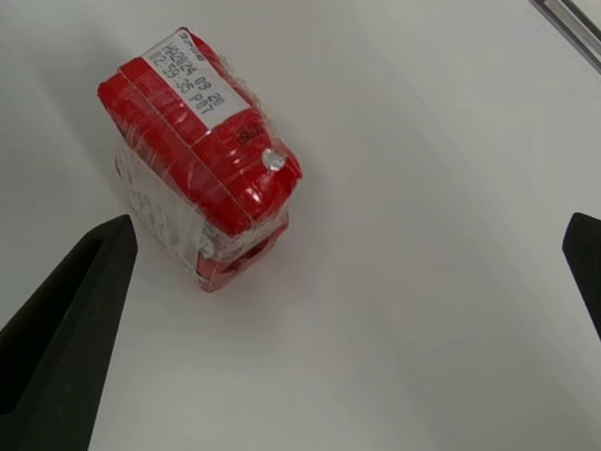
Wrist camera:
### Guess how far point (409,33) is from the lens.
approx. 0.250 metres

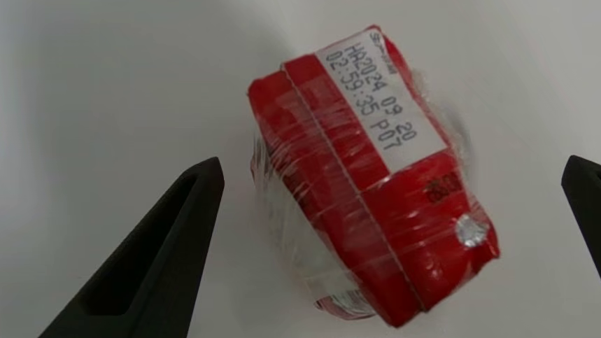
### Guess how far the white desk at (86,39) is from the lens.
approx. 0.176 metres

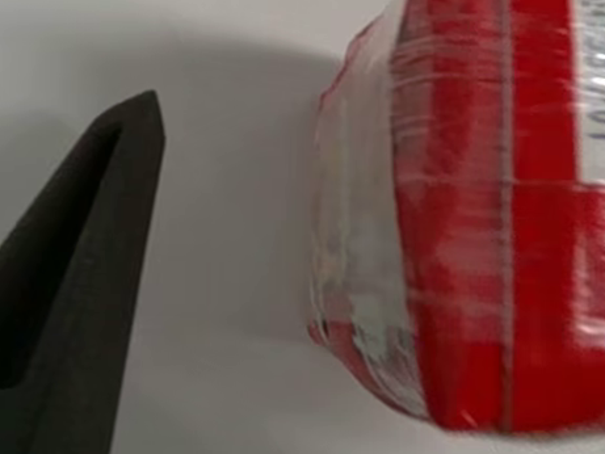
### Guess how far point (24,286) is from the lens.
approx. 0.091 metres

